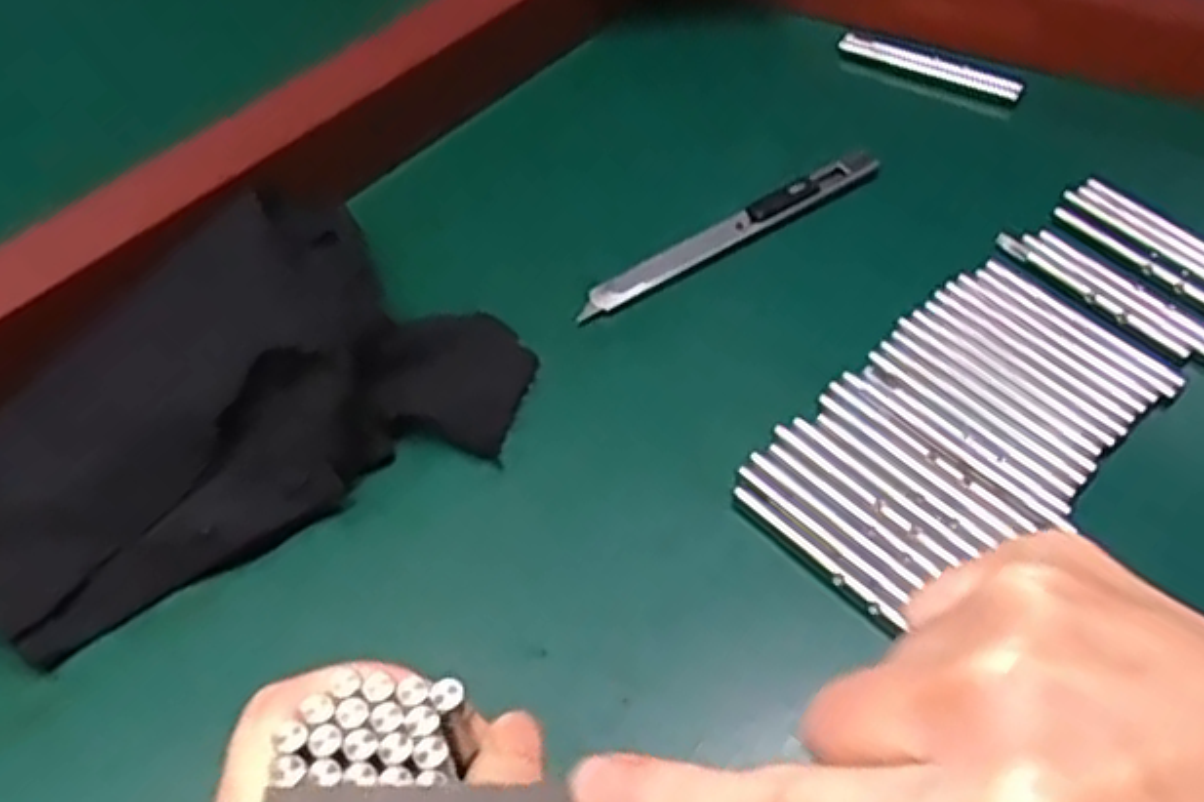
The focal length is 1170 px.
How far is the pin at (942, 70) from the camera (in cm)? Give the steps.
Opposite edges: (837, 41), (1022, 95)
Actual span parallel to the image plane ≈ 8.1 cm
Span in pixels = sqrt((1022 - 837)^2 + (95 - 41)^2) = 193 px
Distance from the camera = focal length * actual span / span in pixels = 1170 * 8.1 / 193 = 49.1 cm
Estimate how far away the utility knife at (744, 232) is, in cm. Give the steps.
Opposite edges: (576, 317), (876, 161)
Actual span parallel to the image plane ≈ 12.3 cm
Span in pixels = sqrt((876 - 576)^2 + (317 - 161)^2) = 338 px
Distance from the camera = focal length * actual span / span in pixels = 1170 * 12.3 / 338 = 42.6 cm
